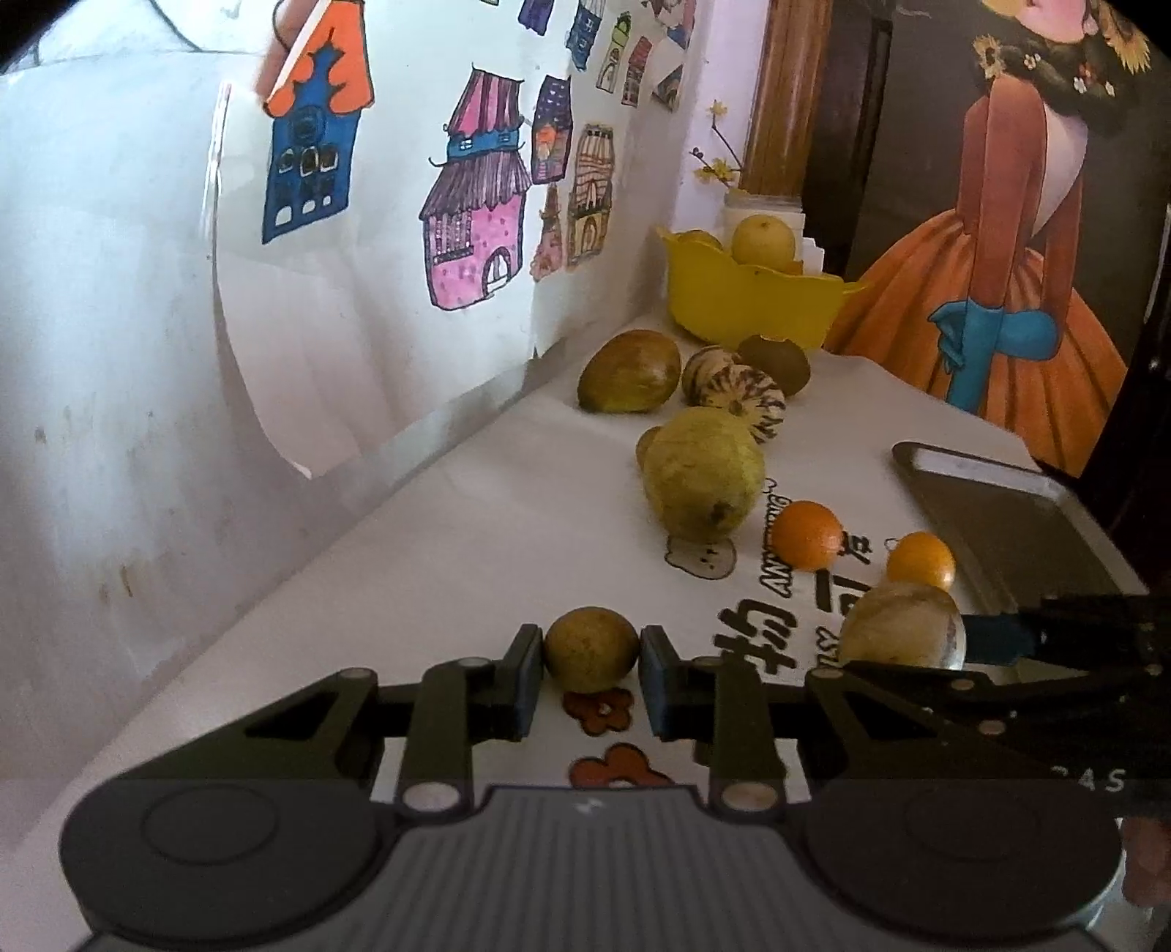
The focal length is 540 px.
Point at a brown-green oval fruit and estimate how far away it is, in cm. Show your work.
Location: (629, 372)
Edge pixels: (582, 372), (681, 372)
Size in the image = 681 − 582 = 99 px
True size ≈ 6.3 cm
Depth = focal length × true size / size in the image = 540 × 6.3 / 99 = 34.4 cm
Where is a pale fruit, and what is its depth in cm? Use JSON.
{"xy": [899, 622], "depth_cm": 15.0}
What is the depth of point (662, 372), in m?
0.321
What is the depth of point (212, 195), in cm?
9.9
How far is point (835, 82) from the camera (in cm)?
56.4
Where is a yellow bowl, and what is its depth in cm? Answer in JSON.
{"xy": [747, 312], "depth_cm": 44.1}
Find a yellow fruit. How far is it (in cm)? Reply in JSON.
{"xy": [763, 238], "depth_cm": 38.4}
